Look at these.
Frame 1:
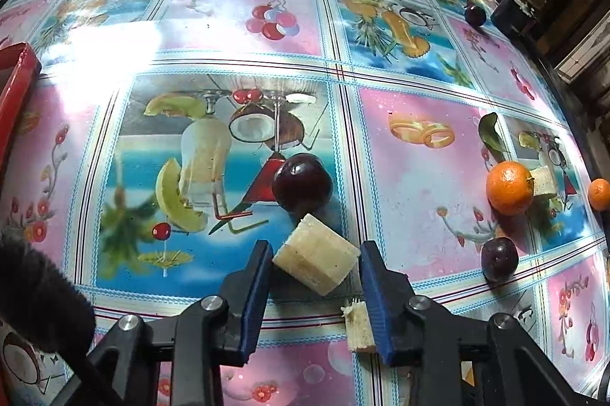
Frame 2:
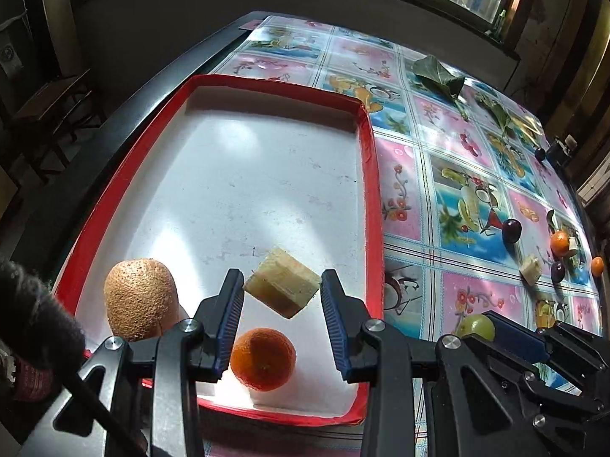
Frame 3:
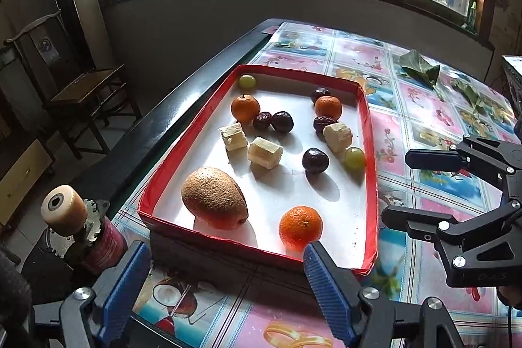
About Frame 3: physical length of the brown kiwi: 61 millimetres.
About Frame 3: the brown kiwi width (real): 44 millimetres.
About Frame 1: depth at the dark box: 295 millimetres.
